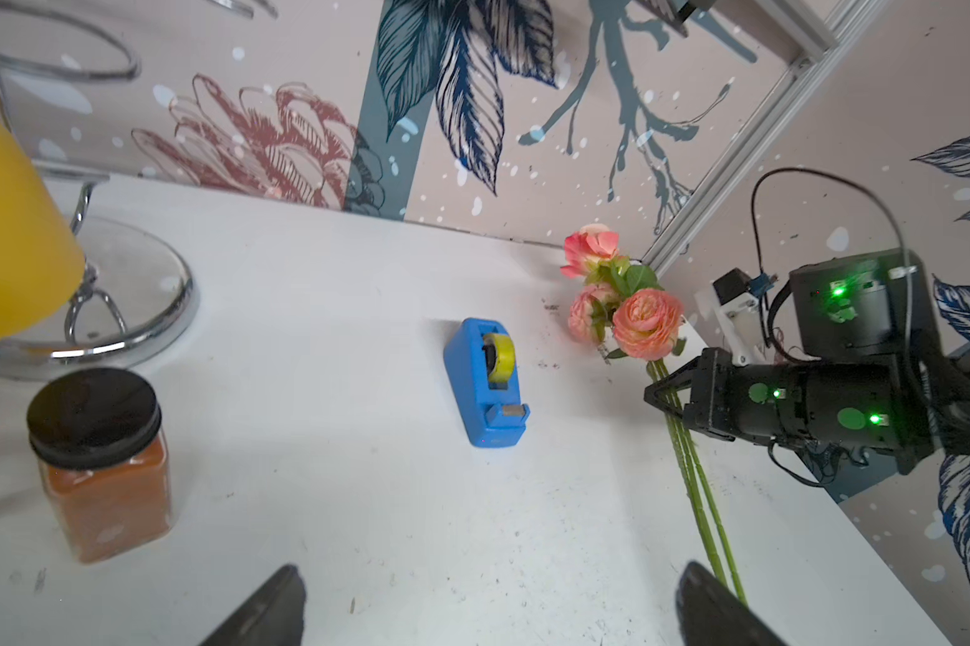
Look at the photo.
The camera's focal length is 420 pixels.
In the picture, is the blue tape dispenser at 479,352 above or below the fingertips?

above

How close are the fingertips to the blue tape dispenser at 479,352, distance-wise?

31.4cm

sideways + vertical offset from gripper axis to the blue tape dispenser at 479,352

0.7cm left and 10.3cm down

